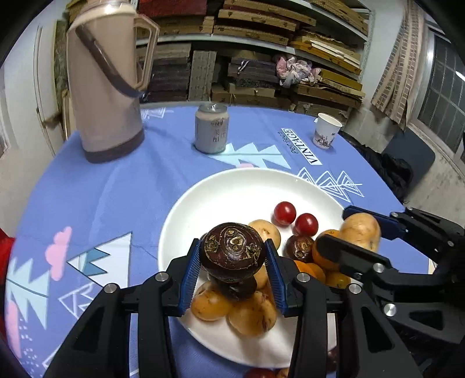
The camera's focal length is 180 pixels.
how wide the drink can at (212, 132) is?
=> 6.3 cm
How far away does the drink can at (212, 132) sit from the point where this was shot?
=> 31.0 cm
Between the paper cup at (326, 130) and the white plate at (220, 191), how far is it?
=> 34.8 cm
